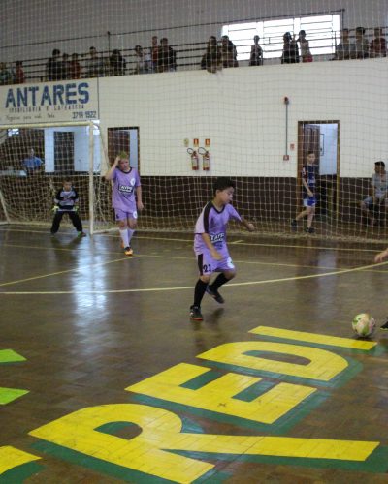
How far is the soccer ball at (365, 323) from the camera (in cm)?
638.7
